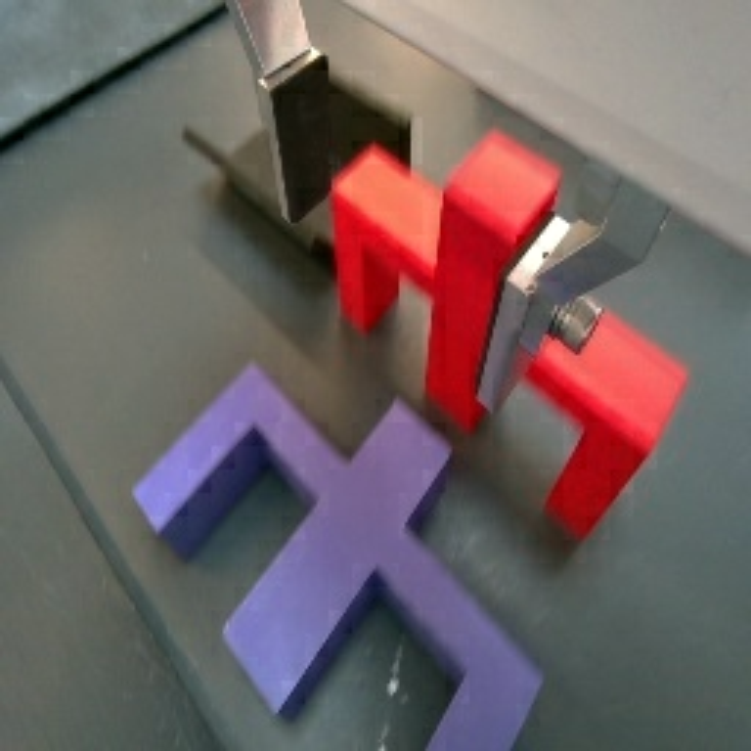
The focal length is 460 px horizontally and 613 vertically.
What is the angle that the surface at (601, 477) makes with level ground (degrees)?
89 deg
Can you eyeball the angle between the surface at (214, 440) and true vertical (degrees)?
89 deg
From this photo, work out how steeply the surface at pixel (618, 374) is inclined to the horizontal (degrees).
1 deg
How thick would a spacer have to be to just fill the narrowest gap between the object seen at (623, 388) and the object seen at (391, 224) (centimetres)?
1.8 cm
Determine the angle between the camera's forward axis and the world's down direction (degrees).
35 deg
